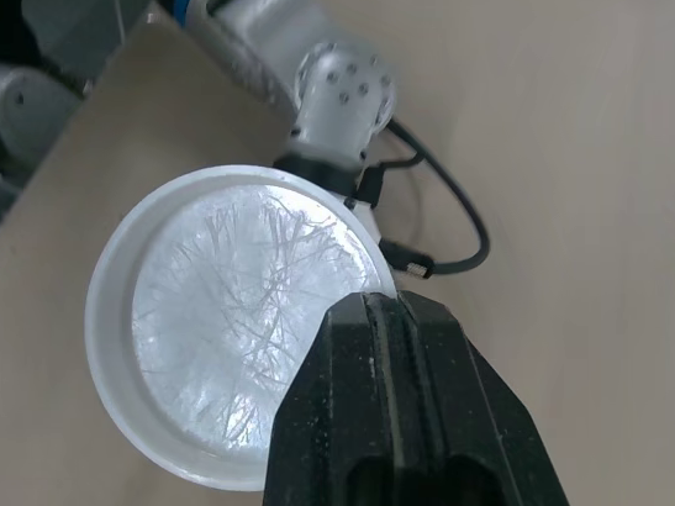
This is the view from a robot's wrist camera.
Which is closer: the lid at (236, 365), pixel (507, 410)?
pixel (507, 410)
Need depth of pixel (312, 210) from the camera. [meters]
0.11 meters
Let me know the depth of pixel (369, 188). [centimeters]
27 centimeters
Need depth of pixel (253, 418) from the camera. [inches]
4 inches
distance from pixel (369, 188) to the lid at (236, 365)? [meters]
0.17 meters
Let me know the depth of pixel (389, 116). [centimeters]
26 centimeters
